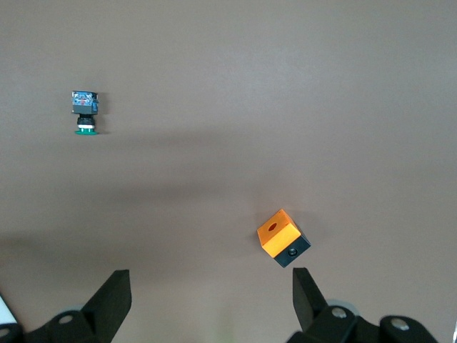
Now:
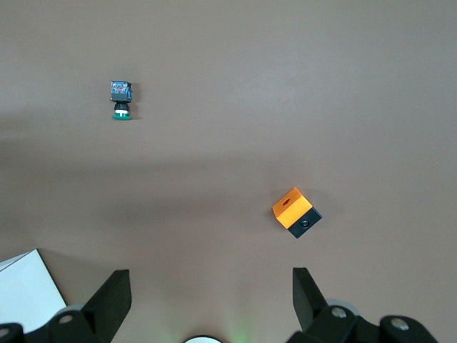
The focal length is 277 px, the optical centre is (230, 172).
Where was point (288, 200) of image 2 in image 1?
[275, 225]
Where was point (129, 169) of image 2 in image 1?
[97, 190]
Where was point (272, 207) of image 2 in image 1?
[257, 230]
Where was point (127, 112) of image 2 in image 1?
[92, 127]
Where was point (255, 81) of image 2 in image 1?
[240, 94]
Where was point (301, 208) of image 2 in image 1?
[289, 236]
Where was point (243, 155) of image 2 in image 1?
[225, 175]
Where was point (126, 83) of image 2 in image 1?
[90, 93]
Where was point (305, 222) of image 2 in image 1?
[292, 251]
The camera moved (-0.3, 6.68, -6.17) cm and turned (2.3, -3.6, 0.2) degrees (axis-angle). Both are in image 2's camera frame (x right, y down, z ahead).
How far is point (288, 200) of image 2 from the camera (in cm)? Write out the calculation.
Same point in image 1: (275, 225)
Lens distortion: small
Corrected for the turn = (275, 225) rotated by (-2.3, 3.6, -0.2) degrees = (294, 237)
Shift in y = 237 - 200 = 37 px
Pixels from centre = 237 - 172 = 65 px
Depth = (focal length × move down - pixels from centre × move ahead) / shift = (277 × 6.68 - 65 × (-6.17)) / 37 = (1850.36 - (-401.05)) / 37 = 2251.41 / 37 = 60.8 cm
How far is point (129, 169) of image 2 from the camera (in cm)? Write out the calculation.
Same point in image 1: (97, 190)
Lens distortion: small
Corrected for the turn = (97, 190) rotated by (-2.3, 3.6, -0.2) degrees = (117, 201)
Shift in y = 201 - 169 = 32 px
Pixels from centre = 201 - 172 = 29 px
Depth = (focal length × move down - pixels from centre × move ahead) / shift = (277 × 6.68 - 29 × (-6.17)) / 32 = (1850.36 - (-178.93)) / 32 = 2029.29 / 32 = 63.4 cm
